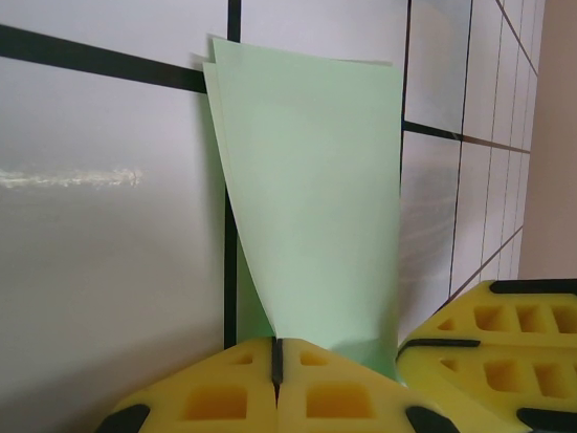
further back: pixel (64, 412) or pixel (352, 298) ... pixel (352, 298)
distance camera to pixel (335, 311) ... 133 millimeters
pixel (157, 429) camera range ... 57 millimeters
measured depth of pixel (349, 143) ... 130 millimeters
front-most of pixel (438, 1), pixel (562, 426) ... pixel (562, 426)
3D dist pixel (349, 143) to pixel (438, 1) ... 106 millimeters
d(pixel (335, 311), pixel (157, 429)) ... 82 millimeters
